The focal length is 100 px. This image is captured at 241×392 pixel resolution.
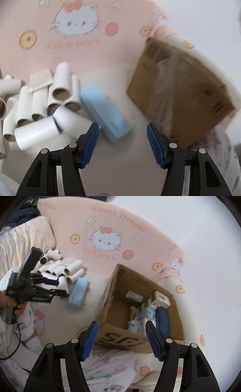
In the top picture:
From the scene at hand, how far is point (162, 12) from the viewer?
0.470 metres

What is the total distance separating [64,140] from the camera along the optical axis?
19.2cm

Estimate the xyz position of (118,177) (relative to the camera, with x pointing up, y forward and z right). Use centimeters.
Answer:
(-16.4, 17.0, -0.6)

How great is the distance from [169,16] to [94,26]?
1.697ft

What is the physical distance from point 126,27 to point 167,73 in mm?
383

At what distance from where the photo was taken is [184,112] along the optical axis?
0.191 meters

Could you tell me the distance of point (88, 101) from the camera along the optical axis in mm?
253

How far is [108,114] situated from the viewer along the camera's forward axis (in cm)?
24.7

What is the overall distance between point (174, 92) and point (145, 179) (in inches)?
8.12

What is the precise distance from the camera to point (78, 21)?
297 millimetres

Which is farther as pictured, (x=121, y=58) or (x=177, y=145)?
(x=121, y=58)

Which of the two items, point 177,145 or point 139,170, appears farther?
point 139,170

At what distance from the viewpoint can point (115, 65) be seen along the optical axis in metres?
0.475

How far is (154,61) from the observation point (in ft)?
0.735

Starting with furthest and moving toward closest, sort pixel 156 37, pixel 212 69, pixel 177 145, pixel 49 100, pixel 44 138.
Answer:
pixel 156 37 → pixel 212 69 → pixel 49 100 → pixel 44 138 → pixel 177 145

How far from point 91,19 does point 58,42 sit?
0.162 m

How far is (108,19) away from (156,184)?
0.599 metres

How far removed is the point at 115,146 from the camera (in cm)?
22.0

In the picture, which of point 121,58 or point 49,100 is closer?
point 49,100

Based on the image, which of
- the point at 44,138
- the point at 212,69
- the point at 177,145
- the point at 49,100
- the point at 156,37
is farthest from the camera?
the point at 156,37

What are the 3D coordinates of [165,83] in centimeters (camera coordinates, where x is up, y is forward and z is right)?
(3.4, 21.6, 9.9)

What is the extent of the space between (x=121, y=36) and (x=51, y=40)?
1.057ft

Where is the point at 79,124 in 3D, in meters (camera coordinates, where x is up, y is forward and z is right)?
(-0.053, 0.198, -0.084)
